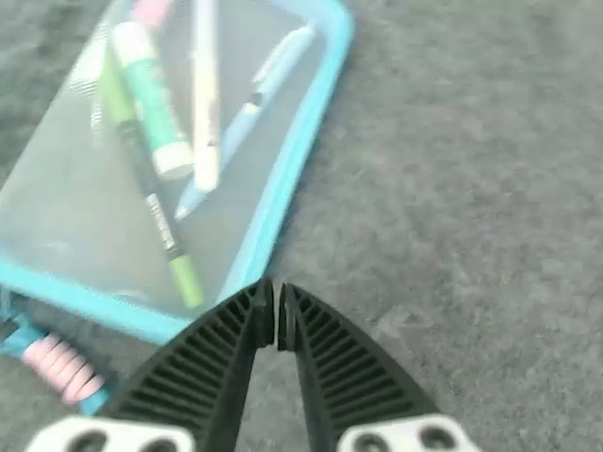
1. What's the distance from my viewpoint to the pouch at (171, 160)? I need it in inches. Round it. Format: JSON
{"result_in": 9}
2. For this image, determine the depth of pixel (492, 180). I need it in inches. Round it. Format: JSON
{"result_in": 11}
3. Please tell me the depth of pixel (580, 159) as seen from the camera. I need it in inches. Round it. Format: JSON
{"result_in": 12}
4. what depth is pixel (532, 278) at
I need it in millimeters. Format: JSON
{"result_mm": 266}
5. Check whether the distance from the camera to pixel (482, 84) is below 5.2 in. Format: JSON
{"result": false}
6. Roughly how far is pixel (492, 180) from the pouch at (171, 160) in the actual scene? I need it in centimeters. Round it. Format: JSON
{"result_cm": 20}
